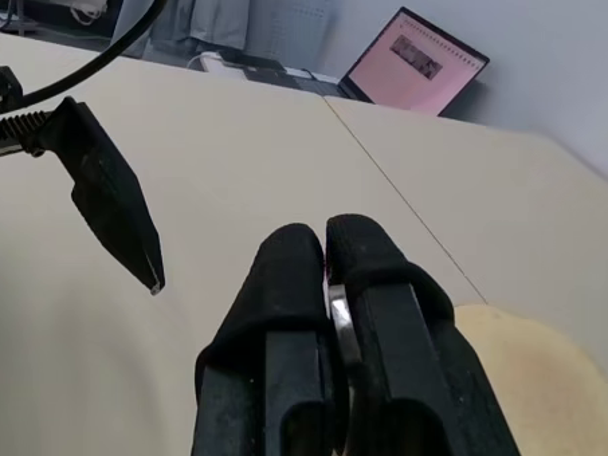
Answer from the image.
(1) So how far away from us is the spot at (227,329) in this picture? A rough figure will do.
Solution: ~7 cm.
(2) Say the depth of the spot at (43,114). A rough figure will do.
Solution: ~18 cm.
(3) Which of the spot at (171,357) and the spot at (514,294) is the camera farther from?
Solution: The spot at (514,294).
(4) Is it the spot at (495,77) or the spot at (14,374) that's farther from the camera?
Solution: The spot at (495,77).
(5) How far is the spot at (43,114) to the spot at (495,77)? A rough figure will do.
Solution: ~86 cm.
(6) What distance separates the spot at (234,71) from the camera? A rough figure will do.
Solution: ~103 cm.
